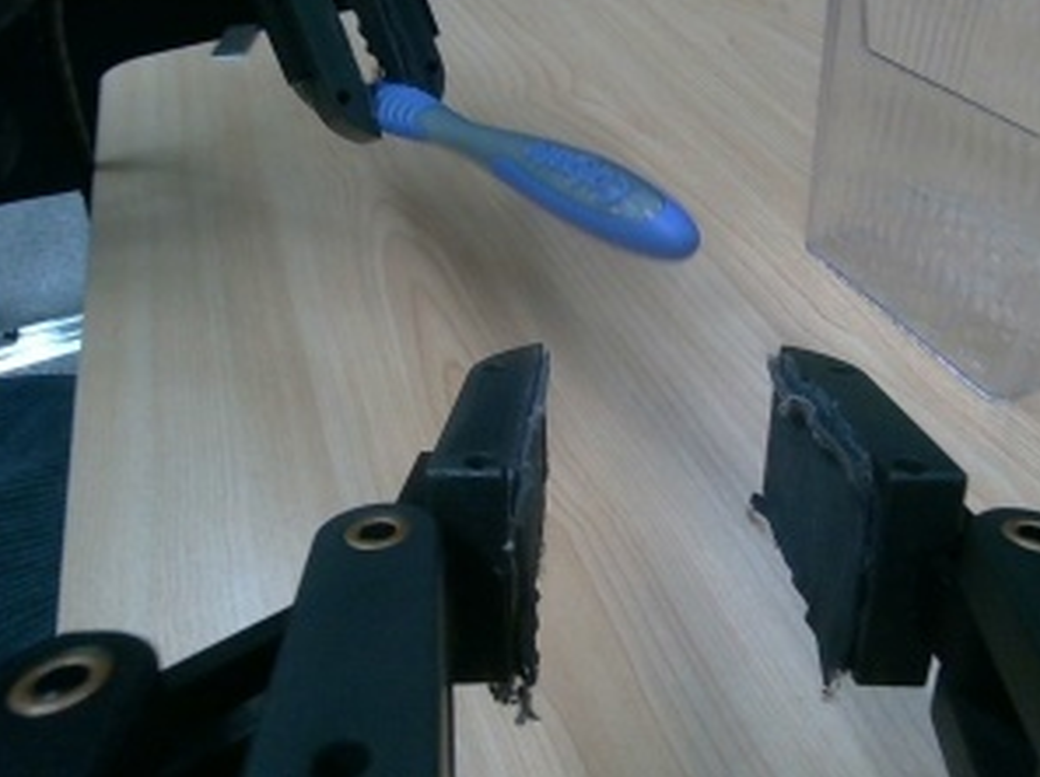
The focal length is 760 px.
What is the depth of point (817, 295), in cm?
27.8
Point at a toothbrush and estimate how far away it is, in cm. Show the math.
Pixel: (572, 180)
Edges: (522, 195), (548, 142)
Span in the image = √((548 − 522)² + (195 − 142)²) = 59 px
Actual span ≈ 1.0 cm
Distance from the camera = focal length × actual span ÷ span in the image = 760 × 1.0 ÷ 59 = 12.9 cm
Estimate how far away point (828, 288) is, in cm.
28.1
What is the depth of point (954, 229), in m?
0.224
